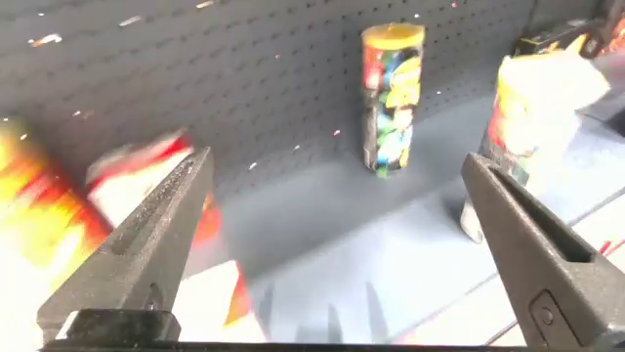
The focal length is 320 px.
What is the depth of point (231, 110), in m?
0.413
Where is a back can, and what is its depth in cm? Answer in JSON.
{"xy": [393, 98], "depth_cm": 41.2}
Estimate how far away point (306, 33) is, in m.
0.403
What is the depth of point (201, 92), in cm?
38.4
